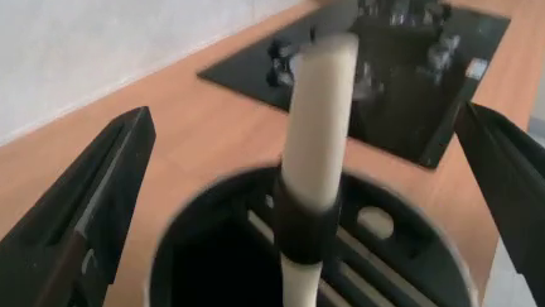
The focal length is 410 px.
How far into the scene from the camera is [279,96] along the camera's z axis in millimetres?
647

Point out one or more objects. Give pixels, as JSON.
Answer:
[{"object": "handle", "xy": [316, 145]}]

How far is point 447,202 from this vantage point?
19.12 inches

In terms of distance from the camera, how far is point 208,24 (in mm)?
799

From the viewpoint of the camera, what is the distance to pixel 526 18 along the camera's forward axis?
0.93 meters

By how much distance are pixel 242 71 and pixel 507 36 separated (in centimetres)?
57.9

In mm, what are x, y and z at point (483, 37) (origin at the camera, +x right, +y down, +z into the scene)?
(437, -240, 832)

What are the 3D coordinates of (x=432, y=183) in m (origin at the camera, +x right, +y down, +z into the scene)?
(0.199, 0.037, 0.514)

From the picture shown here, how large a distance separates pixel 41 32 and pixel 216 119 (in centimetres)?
25.1

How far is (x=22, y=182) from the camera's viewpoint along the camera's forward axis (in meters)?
0.46

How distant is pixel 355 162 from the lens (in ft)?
1.75

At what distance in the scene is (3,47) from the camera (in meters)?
0.49

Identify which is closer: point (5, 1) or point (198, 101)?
point (5, 1)

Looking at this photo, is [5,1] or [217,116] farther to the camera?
[217,116]

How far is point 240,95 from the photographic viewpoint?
2.143 feet

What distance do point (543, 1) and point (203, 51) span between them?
872 mm

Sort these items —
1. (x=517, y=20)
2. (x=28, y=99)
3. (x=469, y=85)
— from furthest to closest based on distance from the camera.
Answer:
(x=517, y=20) → (x=469, y=85) → (x=28, y=99)

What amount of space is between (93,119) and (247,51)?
12.84 inches
